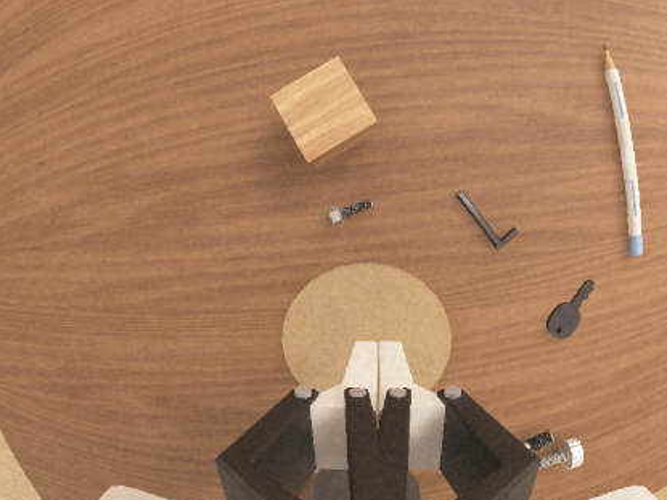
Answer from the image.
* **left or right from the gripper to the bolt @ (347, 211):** Left.
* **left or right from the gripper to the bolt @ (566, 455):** Right.
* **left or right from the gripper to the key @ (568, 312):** Right.
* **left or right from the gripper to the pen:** Right.
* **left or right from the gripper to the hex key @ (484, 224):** Right.
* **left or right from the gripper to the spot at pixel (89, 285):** Left.
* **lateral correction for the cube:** Left.
